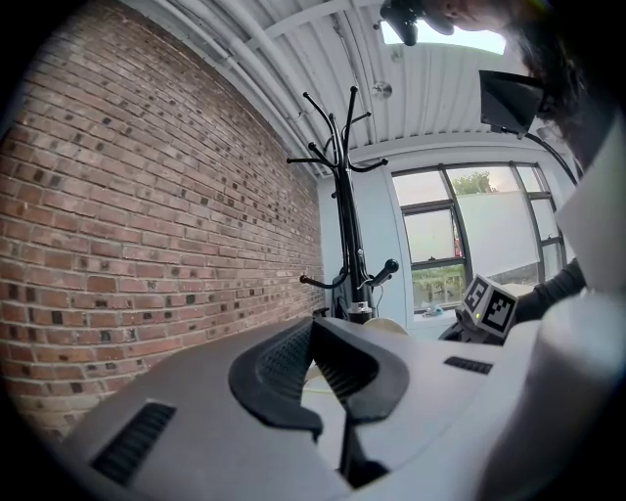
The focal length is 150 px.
point (232, 267) range from camera:
755 millimetres.
distance camera to point (199, 199):
599 millimetres.
pixel of the rack:
(341, 214)
